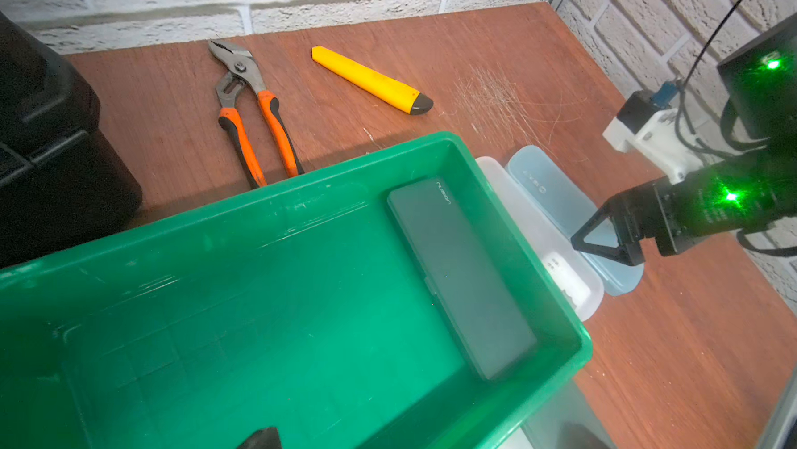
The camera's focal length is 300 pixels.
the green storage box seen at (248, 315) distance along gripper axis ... 14 cm
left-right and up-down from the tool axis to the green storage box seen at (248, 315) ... 15 cm to the left; 6 cm down
